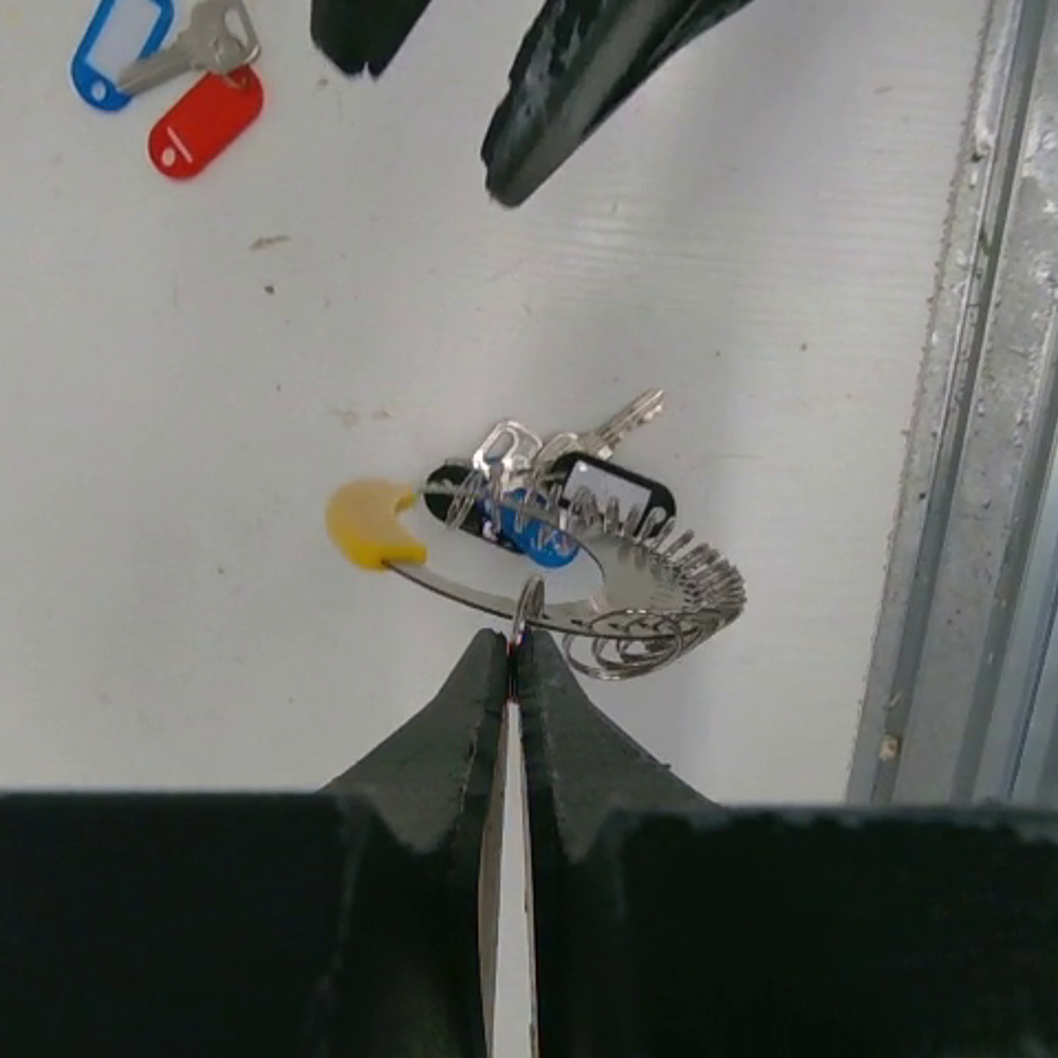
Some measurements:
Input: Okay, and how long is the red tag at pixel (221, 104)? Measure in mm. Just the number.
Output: 48
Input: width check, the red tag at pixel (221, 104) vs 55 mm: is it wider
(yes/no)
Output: No
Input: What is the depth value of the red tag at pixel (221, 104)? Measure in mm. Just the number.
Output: 298
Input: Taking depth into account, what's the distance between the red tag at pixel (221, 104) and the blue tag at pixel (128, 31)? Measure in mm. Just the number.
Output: 40
